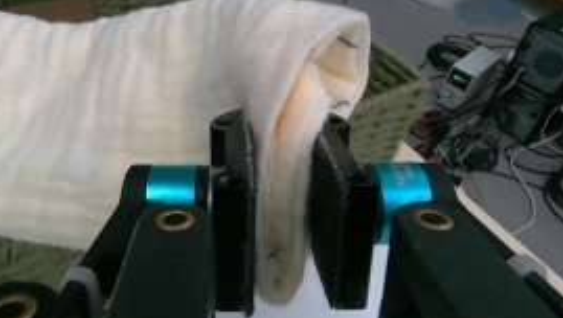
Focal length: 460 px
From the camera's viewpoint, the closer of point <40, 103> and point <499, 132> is point <40, 103>.
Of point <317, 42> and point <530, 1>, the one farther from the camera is point <530, 1>.
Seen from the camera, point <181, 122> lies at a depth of 0.11 m.
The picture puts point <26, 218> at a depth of 0.11 m.
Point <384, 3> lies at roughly 2.16 m from the camera.
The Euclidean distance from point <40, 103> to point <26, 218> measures 0.03 m.
